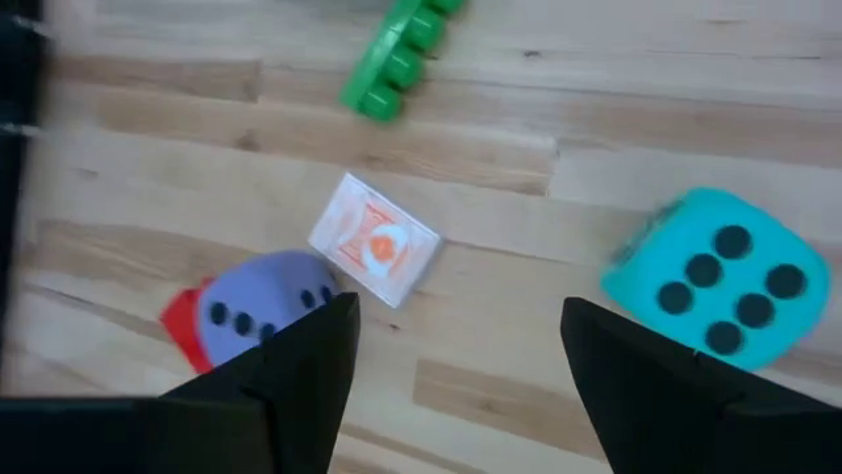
If you rotated the image a full 360 degrees, which side of the teal dice at column 717, row 296 would the card at column 378, row 248 be on, left or right?
left
If someone named the wrong side of the teal dice at column 717, row 296 for the card at column 378, row 248 from the camera's view, which side would the error say: left or right?
right
